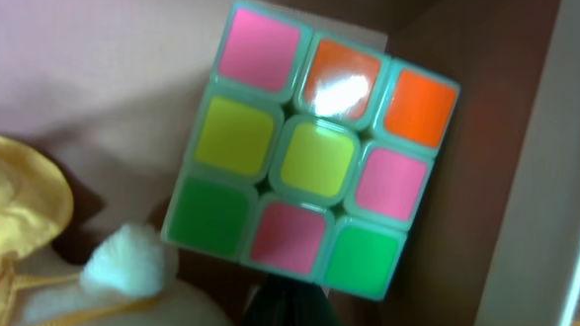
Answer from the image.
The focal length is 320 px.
What is the distance between the camera and the spot at pixel <255, 129>, in mm? No need to be exact. Answer in JSON.
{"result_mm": 73}
What is the range offset of the spot at pixel <83, 250> behind the spot at pixel <427, 251>, in mm? No need to be exact. Answer in JSON.
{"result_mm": 44}
For this photo, is the spot at pixel <342, 281> or the spot at pixel <15, 115> closer to the camera? Answer in JSON.
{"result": "spot at pixel <342, 281>"}
I need to know: is the spot at pixel <306, 277> over 33 mm from the camera? Answer in JSON.
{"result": true}
Estimate depth: the spot at pixel <69, 203>. [mm] No need to be exact. Answer in JSON.
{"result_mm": 114}
